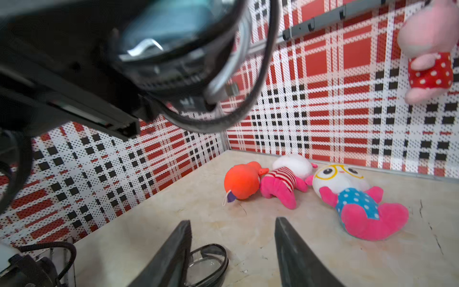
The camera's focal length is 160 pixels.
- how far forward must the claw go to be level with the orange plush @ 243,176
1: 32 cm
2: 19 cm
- 1
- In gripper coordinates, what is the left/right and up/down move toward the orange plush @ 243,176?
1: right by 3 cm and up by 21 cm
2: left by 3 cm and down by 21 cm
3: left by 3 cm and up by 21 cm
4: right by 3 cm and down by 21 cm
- 4
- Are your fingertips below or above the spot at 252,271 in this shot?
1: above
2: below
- 1
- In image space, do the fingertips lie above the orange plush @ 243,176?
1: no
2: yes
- 1
